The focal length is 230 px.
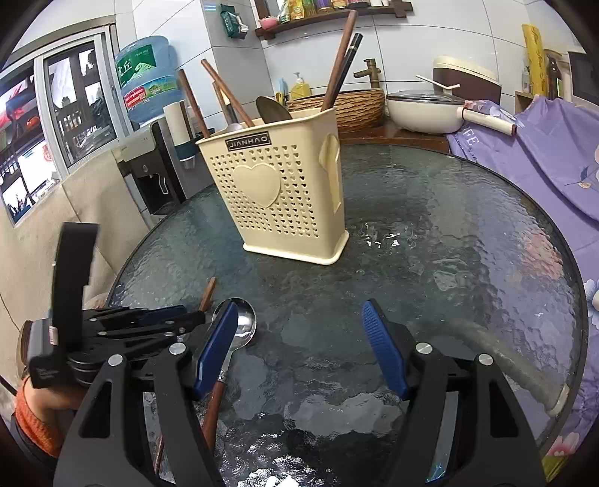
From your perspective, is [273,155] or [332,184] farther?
[332,184]

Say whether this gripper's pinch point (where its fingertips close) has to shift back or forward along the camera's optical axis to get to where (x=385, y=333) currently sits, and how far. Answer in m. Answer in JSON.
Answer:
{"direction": "back", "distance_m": 0.045}

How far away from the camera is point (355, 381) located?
0.487 ft

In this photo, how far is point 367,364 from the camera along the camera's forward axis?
157 millimetres

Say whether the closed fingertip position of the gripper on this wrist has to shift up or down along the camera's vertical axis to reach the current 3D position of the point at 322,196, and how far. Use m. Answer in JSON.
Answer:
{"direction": "up", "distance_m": 0.077}

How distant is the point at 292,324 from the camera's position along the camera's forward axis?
203mm

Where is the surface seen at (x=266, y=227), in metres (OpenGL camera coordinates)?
(-0.038, 0.016, -0.261)

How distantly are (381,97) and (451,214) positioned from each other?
2.048 feet

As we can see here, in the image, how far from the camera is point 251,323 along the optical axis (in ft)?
0.64

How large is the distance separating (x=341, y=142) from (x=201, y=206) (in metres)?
0.47

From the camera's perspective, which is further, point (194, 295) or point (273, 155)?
point (194, 295)

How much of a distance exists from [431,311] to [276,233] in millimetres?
182

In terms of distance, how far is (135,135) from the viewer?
68.8 centimetres

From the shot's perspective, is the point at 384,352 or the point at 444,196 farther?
the point at 444,196

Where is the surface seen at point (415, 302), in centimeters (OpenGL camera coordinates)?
(10.8, -5.7, -19.0)

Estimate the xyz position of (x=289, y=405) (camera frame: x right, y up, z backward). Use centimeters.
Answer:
(-0.7, -12.4, -14.2)

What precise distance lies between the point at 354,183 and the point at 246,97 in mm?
803

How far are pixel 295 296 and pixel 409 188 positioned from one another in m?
0.27

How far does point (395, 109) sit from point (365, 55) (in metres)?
0.48

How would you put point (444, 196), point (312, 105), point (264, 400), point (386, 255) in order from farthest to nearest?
point (312, 105) → point (444, 196) → point (386, 255) → point (264, 400)

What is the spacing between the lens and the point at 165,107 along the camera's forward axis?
2.075 ft

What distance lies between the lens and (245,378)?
16.6 cm

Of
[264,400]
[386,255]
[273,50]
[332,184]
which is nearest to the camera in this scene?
[264,400]

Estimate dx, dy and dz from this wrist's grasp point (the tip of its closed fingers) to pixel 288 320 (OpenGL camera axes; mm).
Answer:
(-12, -37, -79)

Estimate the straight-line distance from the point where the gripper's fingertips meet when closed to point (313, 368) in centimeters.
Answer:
7.5

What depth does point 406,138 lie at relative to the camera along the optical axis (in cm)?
58.9

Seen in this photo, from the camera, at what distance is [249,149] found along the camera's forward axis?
19.5 centimetres
